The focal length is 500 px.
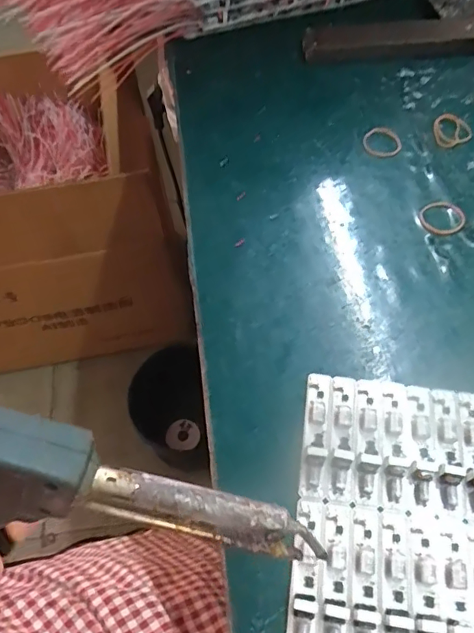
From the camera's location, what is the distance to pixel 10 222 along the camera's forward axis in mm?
721

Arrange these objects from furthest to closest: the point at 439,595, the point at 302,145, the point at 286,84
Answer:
1. the point at 286,84
2. the point at 302,145
3. the point at 439,595

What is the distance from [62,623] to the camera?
34.6 cm

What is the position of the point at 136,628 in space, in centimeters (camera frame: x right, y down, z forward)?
(-6.7, 20.7, 33.5)

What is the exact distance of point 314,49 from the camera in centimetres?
47.3

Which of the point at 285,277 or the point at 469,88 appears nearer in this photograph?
the point at 285,277

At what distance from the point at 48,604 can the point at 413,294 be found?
0.34 m

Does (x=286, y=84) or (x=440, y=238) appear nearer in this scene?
(x=440, y=238)

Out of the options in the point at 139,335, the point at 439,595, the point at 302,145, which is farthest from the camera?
the point at 139,335

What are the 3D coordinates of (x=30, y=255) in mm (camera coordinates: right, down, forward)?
(-328, -96, 798)

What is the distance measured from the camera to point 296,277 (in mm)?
351

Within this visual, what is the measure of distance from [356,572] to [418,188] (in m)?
0.28

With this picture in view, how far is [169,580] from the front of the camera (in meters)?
0.40

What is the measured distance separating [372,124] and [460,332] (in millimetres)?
204

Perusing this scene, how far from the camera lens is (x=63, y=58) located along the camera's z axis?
73.9 centimetres

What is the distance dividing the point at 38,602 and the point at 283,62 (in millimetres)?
502

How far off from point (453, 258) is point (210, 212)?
18.1 centimetres

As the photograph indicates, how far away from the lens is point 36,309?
926 mm

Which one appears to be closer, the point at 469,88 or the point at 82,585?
the point at 82,585

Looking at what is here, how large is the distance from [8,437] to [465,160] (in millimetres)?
383

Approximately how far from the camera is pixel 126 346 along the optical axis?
3.561 ft

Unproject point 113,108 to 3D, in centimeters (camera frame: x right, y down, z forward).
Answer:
(-18.6, -31.4, 75.9)

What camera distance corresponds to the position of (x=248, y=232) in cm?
37.3
